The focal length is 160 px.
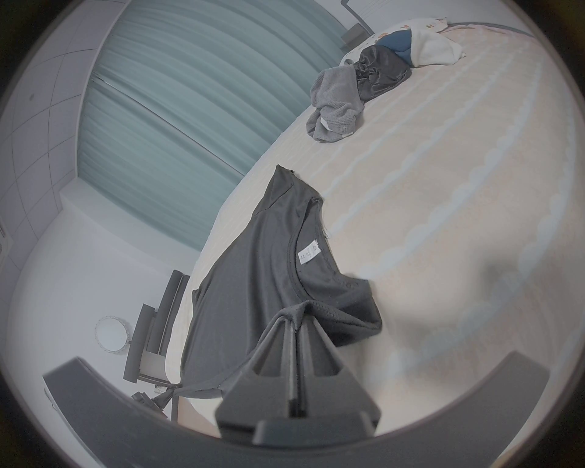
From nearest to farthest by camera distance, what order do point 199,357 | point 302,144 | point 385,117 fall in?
point 385,117 → point 199,357 → point 302,144

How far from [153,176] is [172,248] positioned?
3.707 feet

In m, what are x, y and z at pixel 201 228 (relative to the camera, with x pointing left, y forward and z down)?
(1.308, 2.087, -0.087)

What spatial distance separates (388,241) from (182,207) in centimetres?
230.1

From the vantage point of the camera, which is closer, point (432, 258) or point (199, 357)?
point (432, 258)

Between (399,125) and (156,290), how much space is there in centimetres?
276.8

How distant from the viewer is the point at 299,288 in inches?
7.20

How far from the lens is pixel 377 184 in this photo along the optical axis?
173mm

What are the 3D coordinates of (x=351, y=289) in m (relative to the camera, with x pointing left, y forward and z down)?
(-0.053, 0.131, 0.049)

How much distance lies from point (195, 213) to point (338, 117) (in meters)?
2.135

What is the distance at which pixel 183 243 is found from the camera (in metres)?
2.256

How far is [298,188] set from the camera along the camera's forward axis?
299 millimetres

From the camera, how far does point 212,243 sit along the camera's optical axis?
2.736 feet

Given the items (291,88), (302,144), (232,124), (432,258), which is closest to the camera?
(432,258)

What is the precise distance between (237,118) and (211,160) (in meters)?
0.512

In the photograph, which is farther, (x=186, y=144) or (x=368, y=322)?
(x=186, y=144)

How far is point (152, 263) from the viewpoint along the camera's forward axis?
181.1 cm

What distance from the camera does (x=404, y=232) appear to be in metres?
0.125

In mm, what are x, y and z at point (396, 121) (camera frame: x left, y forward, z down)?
(-170, 193, -183)

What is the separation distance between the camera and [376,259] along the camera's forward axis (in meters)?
0.136

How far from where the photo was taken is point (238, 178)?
1.585 metres

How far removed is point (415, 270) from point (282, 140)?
0.951 m
